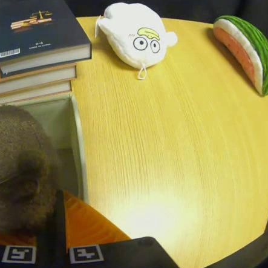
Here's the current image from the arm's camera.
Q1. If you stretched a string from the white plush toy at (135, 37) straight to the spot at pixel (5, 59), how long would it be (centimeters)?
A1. 26.4 centimeters

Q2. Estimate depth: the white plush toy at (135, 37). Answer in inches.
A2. 14.6 inches from the camera.

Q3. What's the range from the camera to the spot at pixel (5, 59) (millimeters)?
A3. Looks like 250 millimeters.

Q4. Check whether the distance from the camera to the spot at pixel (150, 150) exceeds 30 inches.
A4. No.

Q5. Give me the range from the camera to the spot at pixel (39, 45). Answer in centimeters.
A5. Maybe 27.4 centimeters.

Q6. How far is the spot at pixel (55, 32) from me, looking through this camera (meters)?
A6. 0.296 meters.

